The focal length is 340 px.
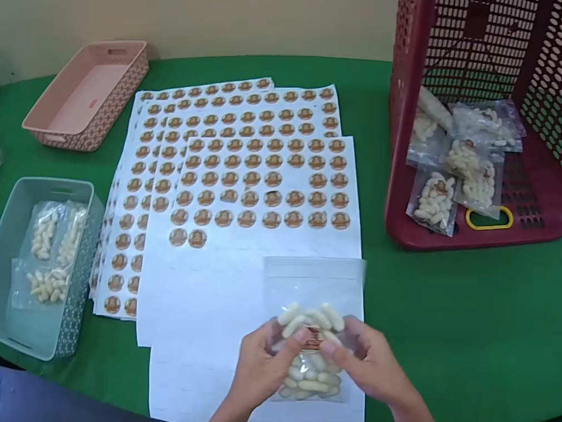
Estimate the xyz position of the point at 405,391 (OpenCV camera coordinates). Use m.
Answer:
(0.122, 0.182, 0.291)

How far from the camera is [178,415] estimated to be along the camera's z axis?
1.402ft

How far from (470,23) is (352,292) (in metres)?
0.535

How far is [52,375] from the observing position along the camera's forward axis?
1.493 feet

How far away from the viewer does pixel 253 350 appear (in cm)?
32.4

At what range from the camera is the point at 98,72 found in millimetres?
775

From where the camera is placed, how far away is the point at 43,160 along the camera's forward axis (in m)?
0.682

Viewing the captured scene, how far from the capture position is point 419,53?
0.287 meters

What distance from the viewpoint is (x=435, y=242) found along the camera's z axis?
0.531 m

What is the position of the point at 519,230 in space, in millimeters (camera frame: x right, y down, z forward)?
(436, 41, 514)

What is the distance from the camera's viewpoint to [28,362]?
443 millimetres

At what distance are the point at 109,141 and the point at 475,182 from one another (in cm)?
74.6

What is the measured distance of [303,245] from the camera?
0.544 meters

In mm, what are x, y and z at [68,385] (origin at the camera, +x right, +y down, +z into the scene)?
(-387, 319, 471)

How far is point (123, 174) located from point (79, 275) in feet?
0.727
